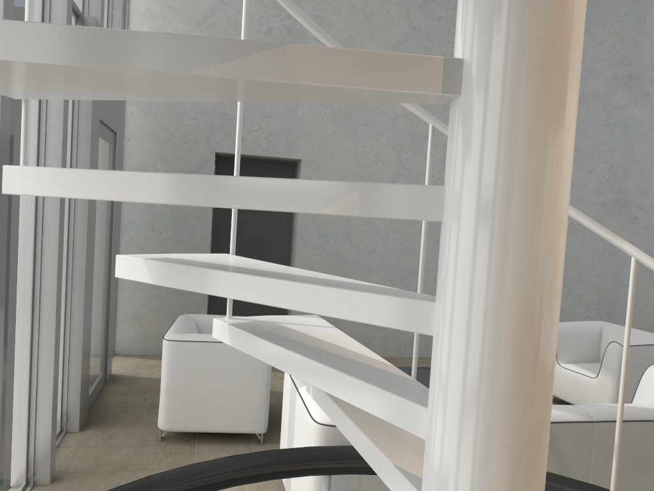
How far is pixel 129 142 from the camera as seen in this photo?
18.4 feet

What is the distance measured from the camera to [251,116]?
5.82m

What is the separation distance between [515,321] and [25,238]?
2.63 meters

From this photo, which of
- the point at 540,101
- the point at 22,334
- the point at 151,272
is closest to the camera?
the point at 540,101

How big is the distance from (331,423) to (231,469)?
1.83 feet

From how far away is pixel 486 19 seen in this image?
0.86 m

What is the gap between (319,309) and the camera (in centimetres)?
112

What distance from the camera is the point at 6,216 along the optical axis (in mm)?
2161

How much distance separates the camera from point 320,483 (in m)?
2.34

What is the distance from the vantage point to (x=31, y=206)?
2.86 metres

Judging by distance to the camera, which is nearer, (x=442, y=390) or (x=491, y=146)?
(x=491, y=146)

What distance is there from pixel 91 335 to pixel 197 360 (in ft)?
3.56

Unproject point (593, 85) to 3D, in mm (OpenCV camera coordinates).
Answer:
(3114, -1865, 6630)

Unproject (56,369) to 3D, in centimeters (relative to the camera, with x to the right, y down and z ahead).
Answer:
(-146, 67, 306)

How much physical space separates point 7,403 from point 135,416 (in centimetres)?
153

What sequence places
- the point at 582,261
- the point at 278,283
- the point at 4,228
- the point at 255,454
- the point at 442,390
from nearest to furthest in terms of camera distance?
the point at 442,390, the point at 278,283, the point at 255,454, the point at 4,228, the point at 582,261

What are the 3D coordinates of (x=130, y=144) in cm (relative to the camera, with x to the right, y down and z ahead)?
(-194, -99, 560)

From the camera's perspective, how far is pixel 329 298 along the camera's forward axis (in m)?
1.11

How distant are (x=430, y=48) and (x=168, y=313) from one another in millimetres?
3968

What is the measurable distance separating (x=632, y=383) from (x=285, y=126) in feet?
12.9

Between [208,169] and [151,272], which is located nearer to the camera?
[151,272]

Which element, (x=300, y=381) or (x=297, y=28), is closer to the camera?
(x=300, y=381)

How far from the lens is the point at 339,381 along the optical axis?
124 centimetres
